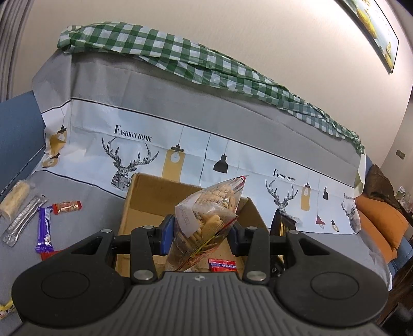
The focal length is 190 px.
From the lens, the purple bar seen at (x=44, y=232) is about 264 millimeters away.
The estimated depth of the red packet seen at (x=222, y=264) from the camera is 373 millimeters.
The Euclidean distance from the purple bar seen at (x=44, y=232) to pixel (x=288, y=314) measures 403 millimeters.
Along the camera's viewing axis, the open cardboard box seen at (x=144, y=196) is 407 millimeters out.
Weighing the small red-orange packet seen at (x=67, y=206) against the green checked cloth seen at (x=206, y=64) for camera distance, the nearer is the small red-orange packet.
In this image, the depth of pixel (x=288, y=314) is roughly 40 millimeters.
